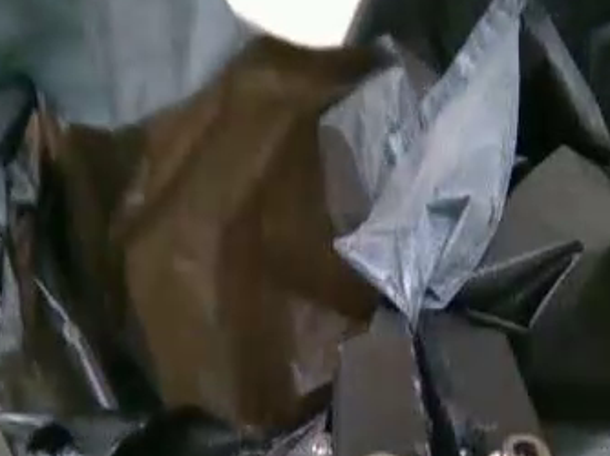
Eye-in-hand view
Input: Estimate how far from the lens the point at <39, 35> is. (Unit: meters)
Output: 0.215
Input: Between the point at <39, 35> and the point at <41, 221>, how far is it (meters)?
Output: 0.049
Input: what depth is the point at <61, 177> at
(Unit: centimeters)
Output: 22.5
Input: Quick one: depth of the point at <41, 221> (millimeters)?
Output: 225
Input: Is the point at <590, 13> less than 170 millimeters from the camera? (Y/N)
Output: N
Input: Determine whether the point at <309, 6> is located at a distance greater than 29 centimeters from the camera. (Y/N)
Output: Y
